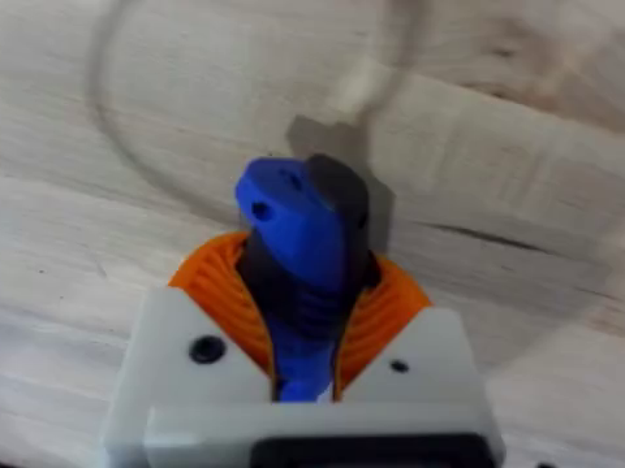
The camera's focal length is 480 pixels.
how far away is the screwdriver at 300,248 from the spot at pixel 496,138
Reply in plain English.
Best guess: 92 mm.
How much distance separates the camera from the screwdriver at 300,248? Reply in plain English.
Depth: 166 mm.
The spot at pixel 534,160 — depth? Reply in plain English.
About 195 mm.
Range to the spot at pixel 388,169? Reply in plain English.
Close to 201 mm.
Quick sanity check: the spot at pixel 176,90 more than 400 mm out from the camera? Yes or no?
no
If I drew a straight line from the spot at pixel 176,90 to the spot at pixel 534,160, how long would it be? Reply in plain English.
About 147 mm.
i need the depth for the spot at pixel 262,232
Reply in plain English.
About 167 mm.
Depth to the spot at pixel 496,138, please. Reply in plain English.
191 mm or so.
